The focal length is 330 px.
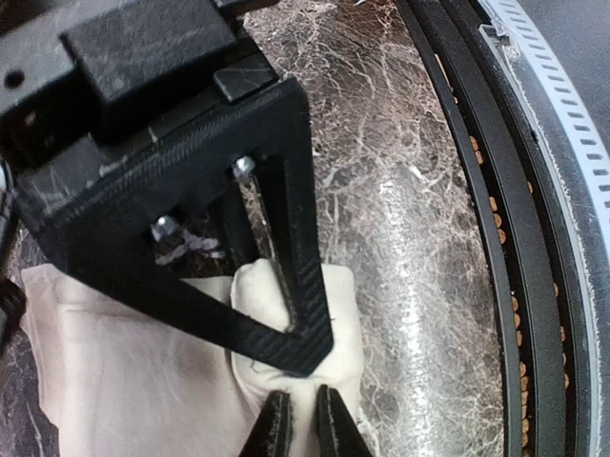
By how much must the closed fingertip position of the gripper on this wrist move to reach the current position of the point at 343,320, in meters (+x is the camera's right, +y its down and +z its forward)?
(0.012, -0.026, 0.007)

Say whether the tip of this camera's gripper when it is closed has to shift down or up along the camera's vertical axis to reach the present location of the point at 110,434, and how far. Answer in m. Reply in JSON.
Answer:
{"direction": "down", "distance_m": 0.041}

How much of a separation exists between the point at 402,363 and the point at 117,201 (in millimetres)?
121

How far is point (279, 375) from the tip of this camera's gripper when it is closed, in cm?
1.2

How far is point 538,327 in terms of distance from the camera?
0.403 ft

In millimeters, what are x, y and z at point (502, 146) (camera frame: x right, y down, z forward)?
(114, -47, 153)

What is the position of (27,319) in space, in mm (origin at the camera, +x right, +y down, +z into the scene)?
(-148, 49, 132)

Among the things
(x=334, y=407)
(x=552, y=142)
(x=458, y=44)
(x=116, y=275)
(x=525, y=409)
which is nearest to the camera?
(x=116, y=275)

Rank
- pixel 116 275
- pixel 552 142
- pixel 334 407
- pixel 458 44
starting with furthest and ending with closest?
pixel 458 44 → pixel 552 142 → pixel 334 407 → pixel 116 275

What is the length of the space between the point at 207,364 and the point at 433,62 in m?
0.207

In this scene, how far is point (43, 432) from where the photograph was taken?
114mm

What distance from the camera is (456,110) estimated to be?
0.528ft

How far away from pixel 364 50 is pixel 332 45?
2.0 cm

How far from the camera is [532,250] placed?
0.441 ft

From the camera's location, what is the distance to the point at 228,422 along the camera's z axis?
4.42 inches

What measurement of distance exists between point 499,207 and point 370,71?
0.104 meters

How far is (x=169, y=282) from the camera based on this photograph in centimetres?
6.3

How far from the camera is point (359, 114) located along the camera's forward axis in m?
0.161

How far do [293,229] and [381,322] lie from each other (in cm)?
7.2

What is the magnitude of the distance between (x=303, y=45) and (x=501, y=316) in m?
0.186

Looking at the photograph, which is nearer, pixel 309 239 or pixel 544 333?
pixel 309 239

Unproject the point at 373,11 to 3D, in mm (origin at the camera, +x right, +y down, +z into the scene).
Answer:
(53, -153, 190)

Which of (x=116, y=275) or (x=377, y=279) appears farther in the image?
(x=377, y=279)

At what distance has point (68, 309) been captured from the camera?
12.9cm

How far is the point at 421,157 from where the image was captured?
152mm

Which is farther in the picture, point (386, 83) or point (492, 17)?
point (492, 17)

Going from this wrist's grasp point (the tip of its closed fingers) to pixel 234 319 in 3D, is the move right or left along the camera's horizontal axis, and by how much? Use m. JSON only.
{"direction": "left", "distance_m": 0.017}
